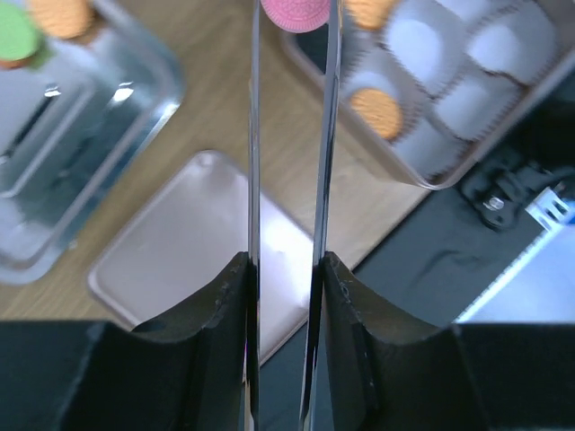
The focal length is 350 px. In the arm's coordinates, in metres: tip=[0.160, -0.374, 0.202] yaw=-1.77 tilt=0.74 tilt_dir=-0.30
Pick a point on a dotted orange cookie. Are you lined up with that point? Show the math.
Dotted orange cookie: pixel (380, 111)
Spot straight below the gripper: (270, 208)
Gap right in the image ≈ 0.098 m
Gap up in the image ≈ 0.087 m
Image right, in the arm's axes = (cos(yaw), sin(yaw)) = (cos(-1.77), sin(-1.77)) = (-0.198, -0.980)
Image up, in the arm's axes = (-sin(yaw), cos(yaw)) = (0.980, -0.198)
Move = gap right · image right + gap up · image up = 0.098 · (-0.198, -0.980) + 0.087 · (0.980, -0.198) = (0.066, -0.113) m
Target = tip + move = (0.160, -0.374) + (0.066, -0.113) = (0.226, -0.487) m
Distance to move = √(0.066² + (-0.113)²) = 0.131 m
Lined up (within 0.02 m)? 0.131 ≥ 0.02, so no
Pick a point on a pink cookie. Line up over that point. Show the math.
Pink cookie: pixel (292, 15)
Spot straight below the gripper: (270, 208)
Gap right in the image ≈ 0.009 m
Gap up in the image ≈ 0.121 m
Image right, in the arm's axes = (cos(yaw), sin(yaw)) = (cos(-1.77), sin(-1.77)) = (-0.198, -0.980)
Image up, in the arm's axes = (-sin(yaw), cos(yaw)) = (0.980, -0.198)
Move = gap right · image right + gap up · image up = 0.009 · (-0.198, -0.980) + 0.121 · (0.980, -0.198) = (0.117, -0.033) m
Target = tip + move = (0.160, -0.374) + (0.117, -0.033) = (0.277, -0.407) m
Distance to move = √(0.117² + (-0.033)²) = 0.122 m
Lined up before the move (within 0.02 m)? 0.122 ≥ 0.02, so no
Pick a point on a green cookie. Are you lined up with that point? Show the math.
Green cookie: pixel (21, 38)
Spot straight below the gripper: (270, 208)
Gap right in the image ≈ -0.200 m
Gap up in the image ≈ 0.145 m
Image right, in the arm's axes = (cos(yaw), sin(yaw)) = (cos(-1.77), sin(-1.77)) = (-0.198, -0.980)
Image up, in the arm's axes = (-sin(yaw), cos(yaw)) = (0.980, -0.198)
Move = gap right · image right + gap up · image up = -0.200 · (-0.198, -0.980) + 0.145 · (0.980, -0.198) = (0.182, 0.167) m
Target = tip + move = (0.160, -0.374) + (0.182, 0.167) = (0.342, -0.207) m
Distance to move = √(0.182² + 0.167²) = 0.247 m
Lined up (within 0.02 m)? 0.247 ≥ 0.02, so no
